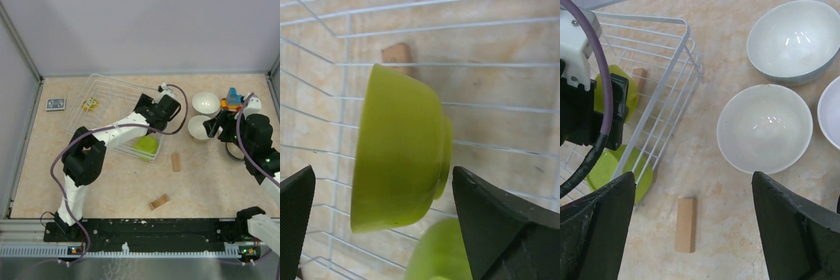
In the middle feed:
**Question:** Checking: how far is the green bowl at (x=397, y=146) from my camera right now?
Options: 21 inches | 5 inches | 10 inches
**Answer:** 5 inches

**Question:** How long is the green bowl at (x=397, y=146) at its longest point? A rough figure will do.
**Answer:** 3 inches.

